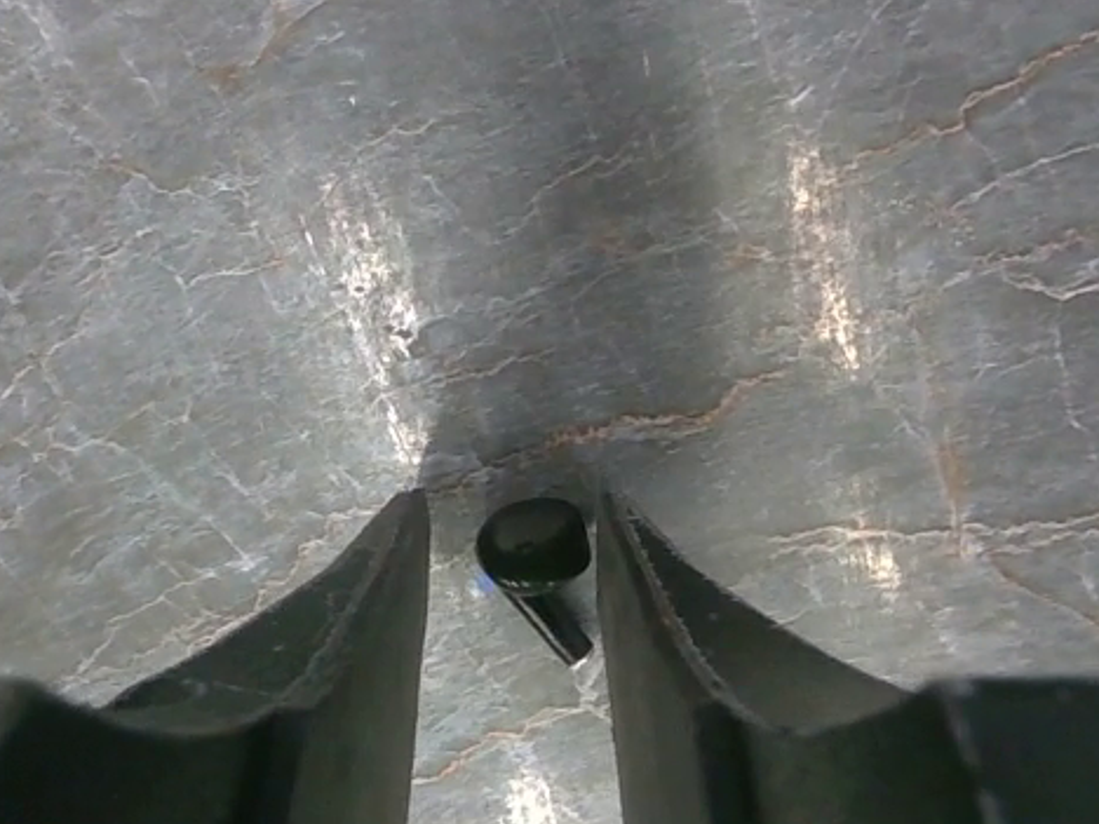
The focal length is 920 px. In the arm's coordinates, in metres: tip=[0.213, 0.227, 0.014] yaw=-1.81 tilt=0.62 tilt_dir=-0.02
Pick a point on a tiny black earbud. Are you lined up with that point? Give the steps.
Tiny black earbud: pixel (534, 550)
Spot straight below the gripper: (514, 514)
Error right in the image ≈ 0.004 m
Error up in the image ≈ -0.004 m
Image right, in the arm's axes = (cos(yaw), sin(yaw)) = (cos(-1.81), sin(-1.81)) = (-0.237, -0.972)
Image up, in the arm's axes = (-sin(yaw), cos(yaw)) = (0.972, -0.237)
Move = error right · image right + error up · image up = 0.004 · (-0.237, -0.972) + (-0.004) · (0.972, -0.237) = (-0.005, -0.003) m
New position = tip + move = (0.213, 0.227) + (-0.005, -0.003) = (0.208, 0.224) m
Distance to move = √((-0.005)² + (-0.003)²) = 0.006 m
Lined up (within 0.02 m)? 0.006 < 0.02, so yes
